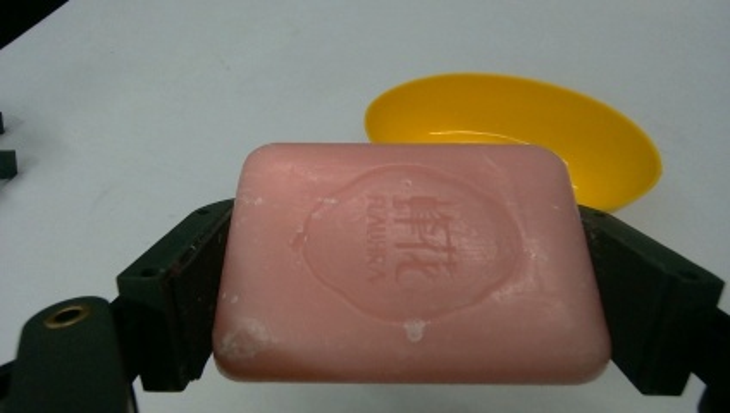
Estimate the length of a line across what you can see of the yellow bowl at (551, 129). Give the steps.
Actual size ≈ 12.3 cm
Edges: (388, 90), (660, 172)
Apparent size = √((660 - 388)² + (172 - 90)²) = 284 px
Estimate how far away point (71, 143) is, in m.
0.318
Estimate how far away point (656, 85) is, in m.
0.234
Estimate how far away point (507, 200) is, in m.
0.081
